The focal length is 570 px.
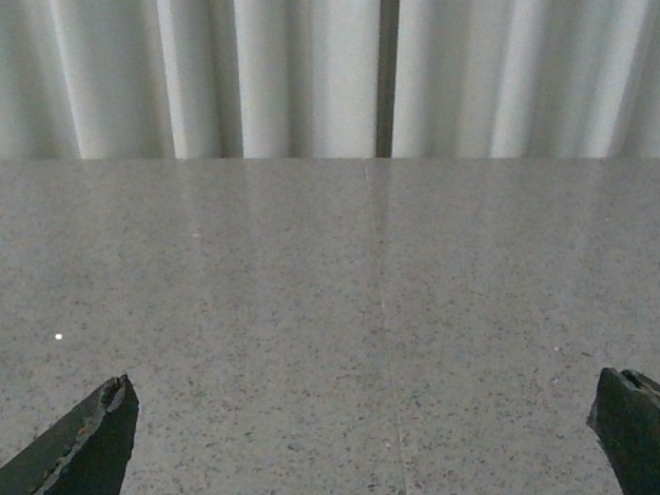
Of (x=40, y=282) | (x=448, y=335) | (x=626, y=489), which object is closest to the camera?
(x=626, y=489)

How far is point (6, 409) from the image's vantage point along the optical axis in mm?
312

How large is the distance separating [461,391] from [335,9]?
46.4cm

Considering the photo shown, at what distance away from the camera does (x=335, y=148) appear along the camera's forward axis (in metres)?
0.717

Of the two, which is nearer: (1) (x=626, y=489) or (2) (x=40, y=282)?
(1) (x=626, y=489)

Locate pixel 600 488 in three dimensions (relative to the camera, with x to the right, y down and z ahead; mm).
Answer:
(130, 117, 276)

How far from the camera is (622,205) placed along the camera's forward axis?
1.898ft

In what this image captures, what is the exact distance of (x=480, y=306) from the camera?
414 mm

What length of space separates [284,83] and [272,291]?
0.339 meters

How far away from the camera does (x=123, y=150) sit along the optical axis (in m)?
0.710

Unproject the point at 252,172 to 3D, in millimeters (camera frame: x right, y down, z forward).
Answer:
(-88, -85, 643)

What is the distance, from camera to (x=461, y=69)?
683mm

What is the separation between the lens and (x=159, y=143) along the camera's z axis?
737mm

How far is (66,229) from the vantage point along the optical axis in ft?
1.686

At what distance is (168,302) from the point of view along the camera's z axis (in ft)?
1.345

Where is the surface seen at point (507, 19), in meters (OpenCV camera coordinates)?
(0.194, -0.251, 0.640)

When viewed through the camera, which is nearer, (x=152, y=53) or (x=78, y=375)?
(x=78, y=375)

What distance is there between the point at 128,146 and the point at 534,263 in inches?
19.90

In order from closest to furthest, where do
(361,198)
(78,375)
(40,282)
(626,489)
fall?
(626,489)
(78,375)
(40,282)
(361,198)

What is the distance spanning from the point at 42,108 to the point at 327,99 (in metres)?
0.358

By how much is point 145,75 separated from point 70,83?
9.0cm

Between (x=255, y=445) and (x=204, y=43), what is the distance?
0.504 meters

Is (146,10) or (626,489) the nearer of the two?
(626,489)
